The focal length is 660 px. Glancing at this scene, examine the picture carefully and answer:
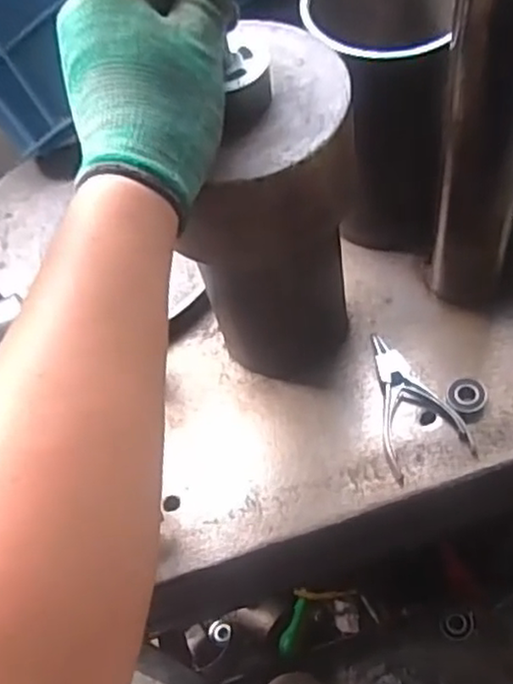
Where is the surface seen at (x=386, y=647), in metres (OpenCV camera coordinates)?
(0.174, 0.411, 0.810)

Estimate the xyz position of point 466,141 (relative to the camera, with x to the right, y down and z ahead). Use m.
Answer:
(0.149, -0.132, 0.487)

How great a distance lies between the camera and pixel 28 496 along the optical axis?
245 mm

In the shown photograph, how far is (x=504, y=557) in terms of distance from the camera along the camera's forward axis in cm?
70.2

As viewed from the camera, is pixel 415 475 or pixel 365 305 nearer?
pixel 415 475

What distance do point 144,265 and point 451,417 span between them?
0.984 ft

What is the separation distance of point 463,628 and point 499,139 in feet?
2.050

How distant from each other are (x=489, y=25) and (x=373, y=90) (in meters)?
0.166

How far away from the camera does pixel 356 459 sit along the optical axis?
529 mm

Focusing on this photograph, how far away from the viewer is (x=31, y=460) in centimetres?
25.5

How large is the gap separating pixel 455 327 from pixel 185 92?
1.077 ft

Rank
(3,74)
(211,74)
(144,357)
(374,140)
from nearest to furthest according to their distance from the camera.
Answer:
1. (144,357)
2. (211,74)
3. (374,140)
4. (3,74)

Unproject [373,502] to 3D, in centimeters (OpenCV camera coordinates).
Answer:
(9.4, 13.0, 50.9)

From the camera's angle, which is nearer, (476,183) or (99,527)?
(99,527)

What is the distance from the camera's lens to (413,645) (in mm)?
807

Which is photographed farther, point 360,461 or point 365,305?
point 365,305

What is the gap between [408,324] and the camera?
23.78 inches

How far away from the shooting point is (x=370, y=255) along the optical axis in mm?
659

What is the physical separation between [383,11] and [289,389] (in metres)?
0.325

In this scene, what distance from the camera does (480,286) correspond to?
60.4 cm

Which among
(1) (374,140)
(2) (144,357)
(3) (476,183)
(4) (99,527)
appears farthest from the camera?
(1) (374,140)

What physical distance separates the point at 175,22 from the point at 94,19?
3.7 centimetres

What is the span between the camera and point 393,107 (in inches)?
23.03
